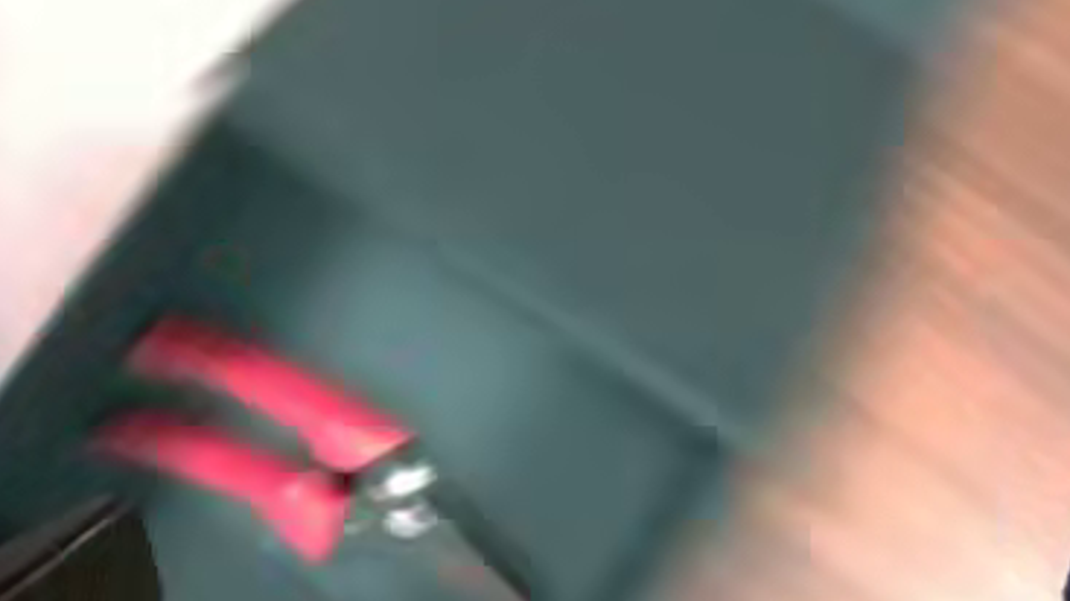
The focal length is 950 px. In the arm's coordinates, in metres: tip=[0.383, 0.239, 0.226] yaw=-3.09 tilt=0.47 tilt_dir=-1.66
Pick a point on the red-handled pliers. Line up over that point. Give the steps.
Red-handled pliers: at (380, 491)
Going straight down, the gripper lands at: (576, 353)
Error right in the picture ≈ -0.067 m
Error up in the picture ≈ -0.059 m
Picture right, in the arm's axes = (cos(yaw), sin(yaw)) = (cos(-3.09), sin(-3.09)) = (-0.999, -0.052)
Picture up, in the arm's axes = (-sin(yaw), cos(yaw)) = (0.052, -0.999)
Move = error right × picture right + error up × picture up = -0.067 × (-0.999, -0.052) + (-0.059) × (0.052, -0.999) = (0.064, 0.062) m
New position = tip + move = (0.383, 0.239) + (0.064, 0.062) = (0.447, 0.301) m
Length of the move = √(0.064² + 0.062²) = 0.089 m
Lined up already (within 0.02 m)? 0.089 ≥ 0.02, so no
